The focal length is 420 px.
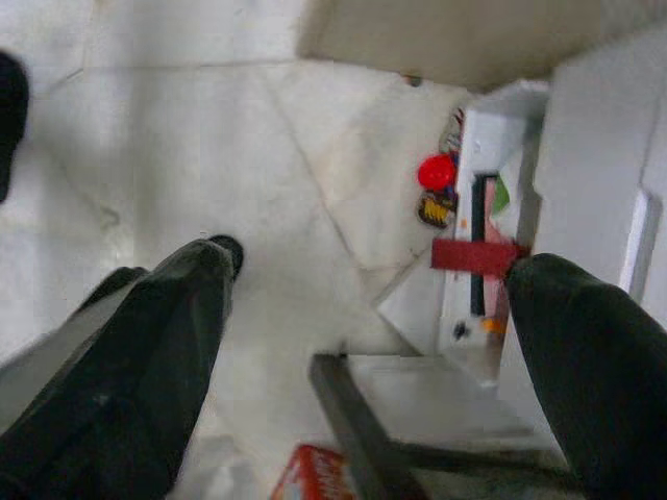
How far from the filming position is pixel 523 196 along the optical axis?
1.685 feet

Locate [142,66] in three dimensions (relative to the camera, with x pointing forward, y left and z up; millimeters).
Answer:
(561, 254, 236)

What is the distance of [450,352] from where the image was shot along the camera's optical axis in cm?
62.1

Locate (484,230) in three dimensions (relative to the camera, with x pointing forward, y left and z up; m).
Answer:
(0.557, -0.196, 0.018)

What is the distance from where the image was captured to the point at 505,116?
53.7 centimetres

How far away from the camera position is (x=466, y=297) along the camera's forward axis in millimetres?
596

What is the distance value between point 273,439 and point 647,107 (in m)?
0.64

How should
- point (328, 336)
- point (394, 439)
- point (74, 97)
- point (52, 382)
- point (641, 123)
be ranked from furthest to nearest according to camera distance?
1. point (328, 336)
2. point (74, 97)
3. point (394, 439)
4. point (641, 123)
5. point (52, 382)

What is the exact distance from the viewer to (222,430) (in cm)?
65.4

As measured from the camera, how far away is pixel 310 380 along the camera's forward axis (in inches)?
26.19

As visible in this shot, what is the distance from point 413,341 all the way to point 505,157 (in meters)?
0.30

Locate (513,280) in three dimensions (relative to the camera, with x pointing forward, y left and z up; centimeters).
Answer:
(10.1, -4.2, -0.9)

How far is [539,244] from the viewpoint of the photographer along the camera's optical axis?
44.2 centimetres

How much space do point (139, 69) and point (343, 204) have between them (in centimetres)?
33.1

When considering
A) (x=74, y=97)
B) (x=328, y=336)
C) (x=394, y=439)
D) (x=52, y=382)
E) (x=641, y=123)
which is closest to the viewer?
(x=52, y=382)

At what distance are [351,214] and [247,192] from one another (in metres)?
0.16

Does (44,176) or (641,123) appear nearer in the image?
(641,123)

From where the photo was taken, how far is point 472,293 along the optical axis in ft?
1.93

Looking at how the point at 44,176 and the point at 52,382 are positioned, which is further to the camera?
the point at 44,176

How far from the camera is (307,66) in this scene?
0.60 metres

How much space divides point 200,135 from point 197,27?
5.54 inches

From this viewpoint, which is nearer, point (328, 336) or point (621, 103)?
point (621, 103)

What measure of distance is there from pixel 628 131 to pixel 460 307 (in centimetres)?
32.5
